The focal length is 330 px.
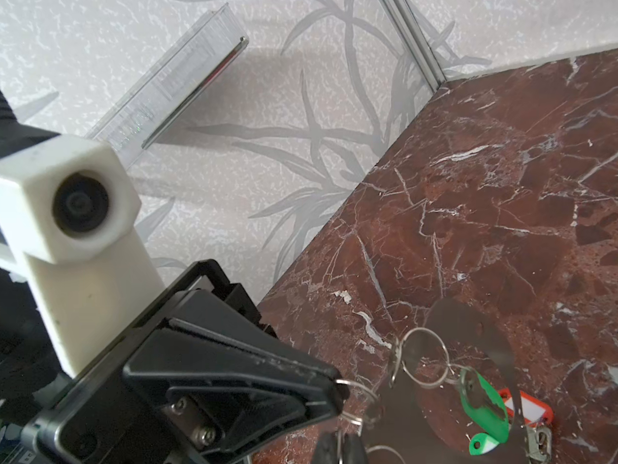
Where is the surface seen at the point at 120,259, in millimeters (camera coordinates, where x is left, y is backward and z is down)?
(80, -148, 12)

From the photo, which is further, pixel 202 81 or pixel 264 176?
pixel 264 176

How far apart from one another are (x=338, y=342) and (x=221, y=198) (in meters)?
0.40

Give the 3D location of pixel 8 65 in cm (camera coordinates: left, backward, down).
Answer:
(45.9, -57.1, -23.7)

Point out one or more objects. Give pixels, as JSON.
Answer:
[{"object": "keyring", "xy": [485, 413]}]

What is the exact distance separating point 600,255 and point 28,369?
422 millimetres

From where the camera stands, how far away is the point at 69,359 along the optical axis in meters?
0.14

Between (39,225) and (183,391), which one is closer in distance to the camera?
(39,225)

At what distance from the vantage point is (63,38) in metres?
0.58

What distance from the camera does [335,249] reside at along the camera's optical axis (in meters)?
0.62

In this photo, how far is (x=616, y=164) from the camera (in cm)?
32.4

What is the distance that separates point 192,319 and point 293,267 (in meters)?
0.56

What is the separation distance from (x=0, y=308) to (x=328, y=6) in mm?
723

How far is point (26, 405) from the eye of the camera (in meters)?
0.20

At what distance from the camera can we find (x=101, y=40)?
1.969ft

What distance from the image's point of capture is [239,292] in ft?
0.63

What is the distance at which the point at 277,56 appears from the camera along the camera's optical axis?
2.261 feet

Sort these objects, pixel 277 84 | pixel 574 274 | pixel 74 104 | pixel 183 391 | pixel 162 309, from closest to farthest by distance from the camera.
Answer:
pixel 183 391 < pixel 162 309 < pixel 574 274 < pixel 74 104 < pixel 277 84
